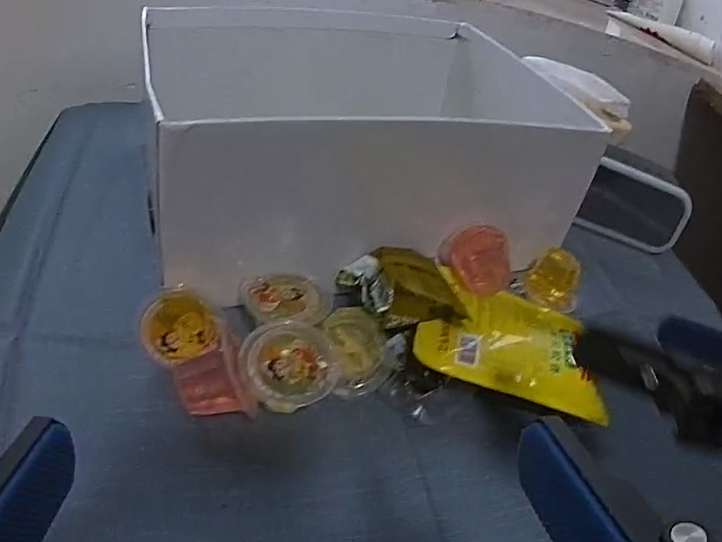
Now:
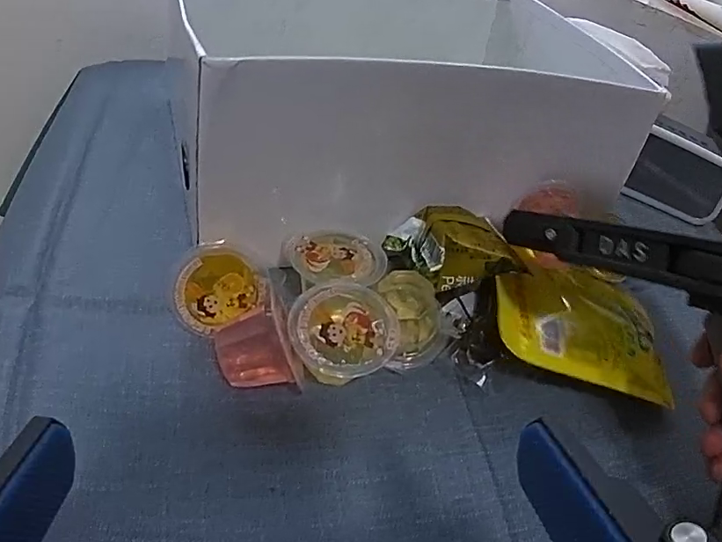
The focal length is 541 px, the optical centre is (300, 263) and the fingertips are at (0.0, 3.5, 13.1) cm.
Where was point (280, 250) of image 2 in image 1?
[237, 290]
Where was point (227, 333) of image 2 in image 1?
[187, 367]
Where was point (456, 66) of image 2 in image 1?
[405, 120]
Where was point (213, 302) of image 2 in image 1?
[174, 338]
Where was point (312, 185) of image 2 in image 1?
[267, 230]
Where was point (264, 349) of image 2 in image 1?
[219, 381]
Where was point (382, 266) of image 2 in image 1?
[329, 305]
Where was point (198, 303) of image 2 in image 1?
[161, 340]
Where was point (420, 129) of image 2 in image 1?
[365, 180]
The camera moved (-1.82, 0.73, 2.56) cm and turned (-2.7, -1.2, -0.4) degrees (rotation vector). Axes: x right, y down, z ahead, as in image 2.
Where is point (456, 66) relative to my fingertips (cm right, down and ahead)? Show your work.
Same point in image 1: (405, 120)
Lens distortion: too large to triangulate
Depth by eye ≈ 22.6 cm
Right of the camera ≈ 7.1 cm
Down from the camera ≈ -8.9 cm
Offset = (right, down, depth) - fingertips = (7.1, -8.9, 22.6) - (0.0, 3.5, 13.1) = (7.1, -12.4, 9.5) cm
Would the fingertips close on that exact spot? no
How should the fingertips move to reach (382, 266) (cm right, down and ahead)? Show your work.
Same point in image 1: (329, 305)
Lens distortion: small
With the camera's turn undone = (329, 305) rotated by (2.7, 1.2, 0.4) degrees = (340, 280)
Parallax in x = 340 - 382 = -42 px
Pixels from centre = 340 - 300 = 40 px
Depth = (focal length × move right - pixels from centre × move ahead) / parallax = (541 × (-1.82) - 40 × 2.56) / (-42) = (-984.62 - 102.4) / (-42) = -1087.02 / (-42) = 25.9 cm
Right of the camera = (x - centre x) × depth / focal length = (382 - 300) × 25.9 / 541 = 3.9 cm
Down from the camera = (y - centre y) × depth / focal length = (266 - 263) × 25.9 / 541 = 0.1 cm
Offset = (right, down, depth) - fingertips = (3.9, 0.1, 25.9) - (0.0, 3.5, 13.1) = (3.9, -3.4, 12.8) cm
Would the fingertips close on that exact spot? no
